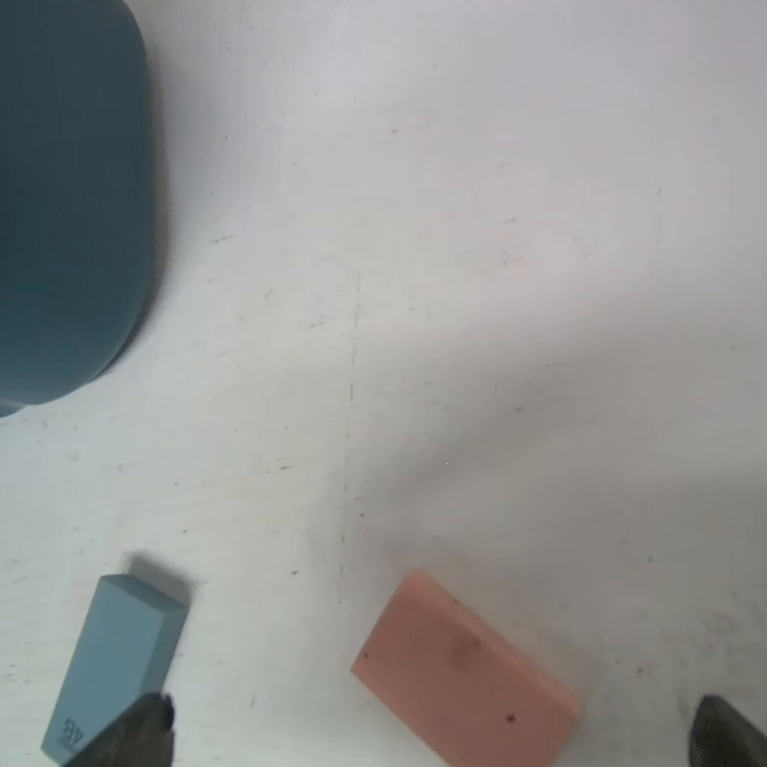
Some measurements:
Query: Does the pink eraser fit in 6 centimeters of space side to side? Reply YES or NO.
Result: YES
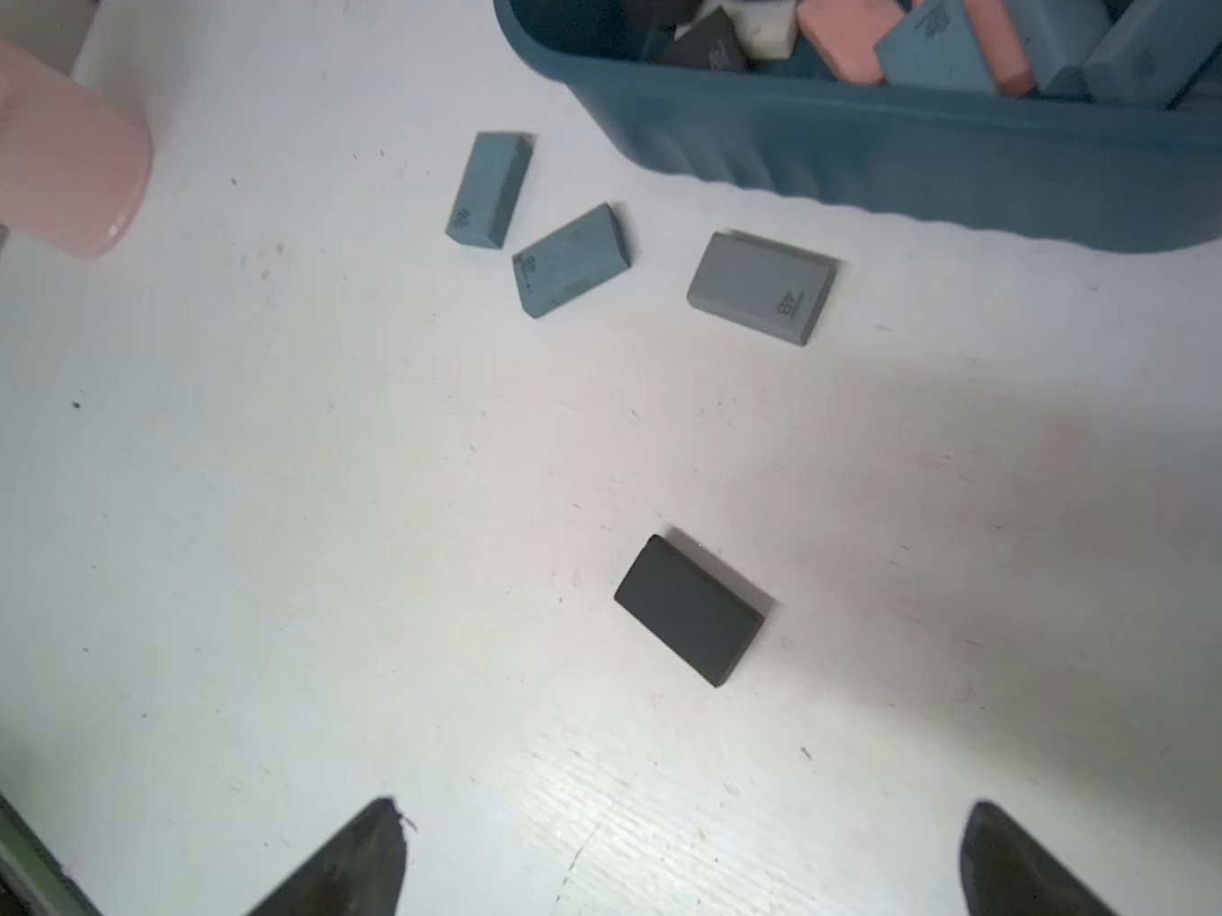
Query: Does one of the blue erasers fit in 1 centimeter of space side to side? Reply YES or NO.
Result: NO
